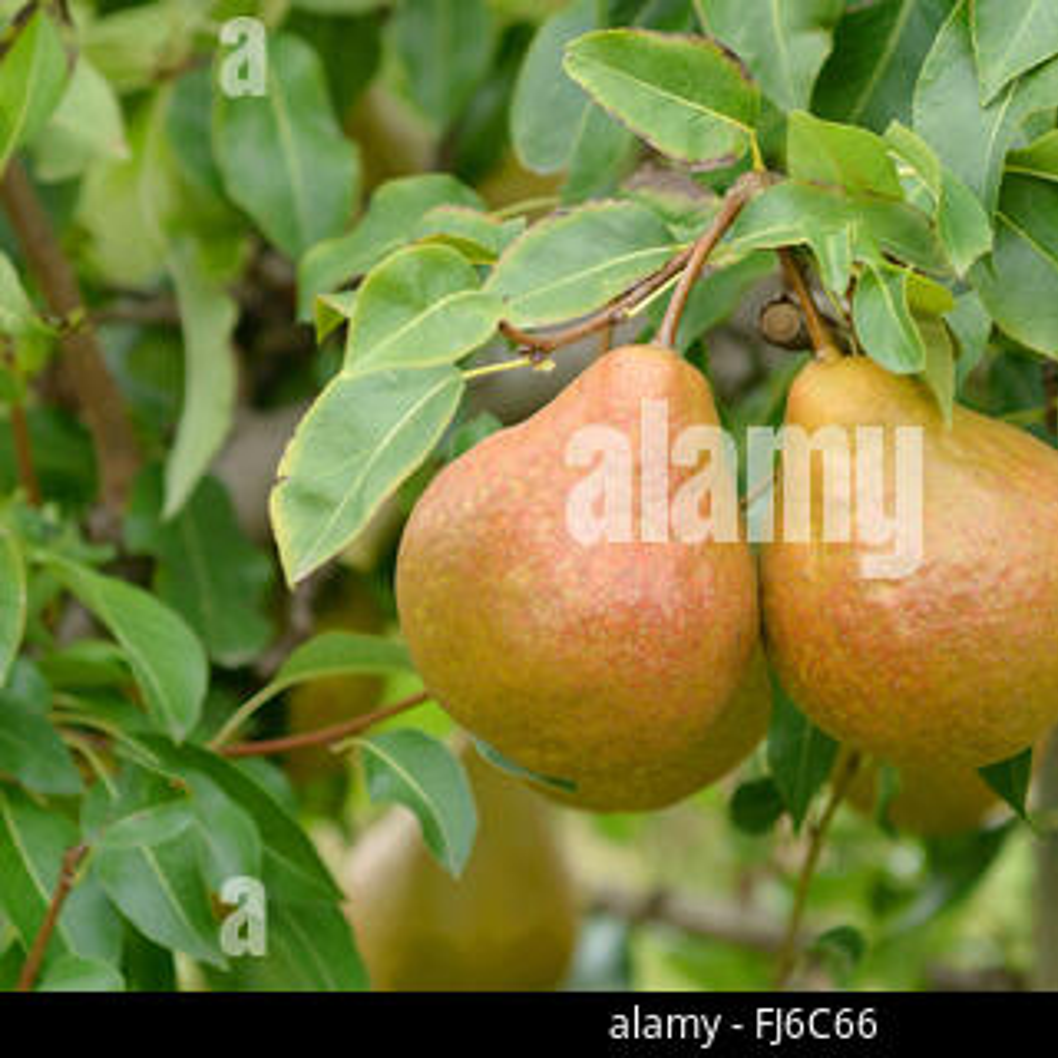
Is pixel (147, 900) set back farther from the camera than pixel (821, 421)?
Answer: yes
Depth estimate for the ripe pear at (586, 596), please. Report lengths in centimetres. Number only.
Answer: 62.5
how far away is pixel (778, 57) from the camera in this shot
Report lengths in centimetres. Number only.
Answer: 70.8
